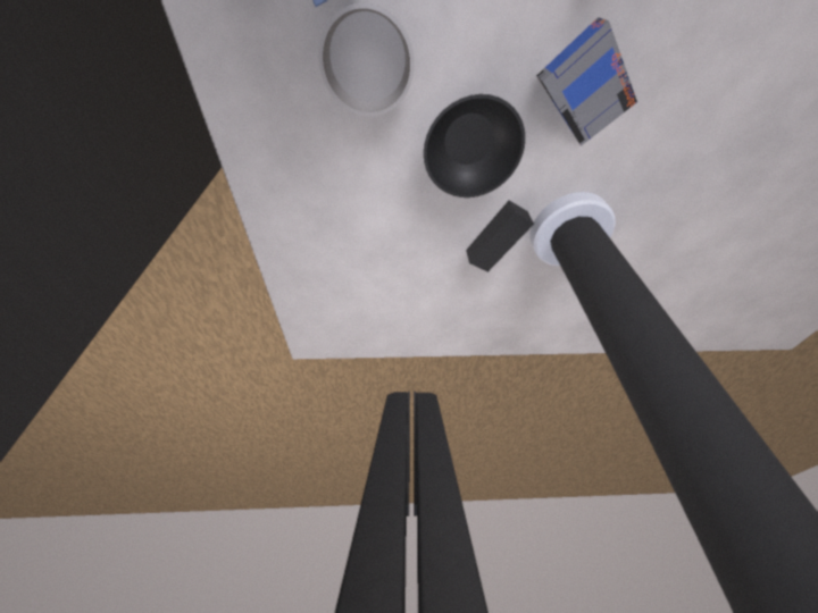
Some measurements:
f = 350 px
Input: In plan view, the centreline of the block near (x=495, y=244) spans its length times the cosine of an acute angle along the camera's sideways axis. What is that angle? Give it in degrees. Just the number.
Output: 59
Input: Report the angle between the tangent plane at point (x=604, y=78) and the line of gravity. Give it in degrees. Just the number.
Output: 77
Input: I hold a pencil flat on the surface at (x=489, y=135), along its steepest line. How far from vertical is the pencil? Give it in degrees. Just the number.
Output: 87
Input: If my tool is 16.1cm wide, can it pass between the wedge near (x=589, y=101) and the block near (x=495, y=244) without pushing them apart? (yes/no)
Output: No
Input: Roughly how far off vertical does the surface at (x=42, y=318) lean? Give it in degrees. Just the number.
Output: 0
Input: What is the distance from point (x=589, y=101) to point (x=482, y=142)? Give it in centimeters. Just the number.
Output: 9.6
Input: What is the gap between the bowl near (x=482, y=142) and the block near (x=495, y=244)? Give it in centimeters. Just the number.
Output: 3.8
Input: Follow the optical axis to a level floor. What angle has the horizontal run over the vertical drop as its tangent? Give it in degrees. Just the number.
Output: 46
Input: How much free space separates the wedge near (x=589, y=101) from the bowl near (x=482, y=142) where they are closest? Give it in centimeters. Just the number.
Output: 2.9
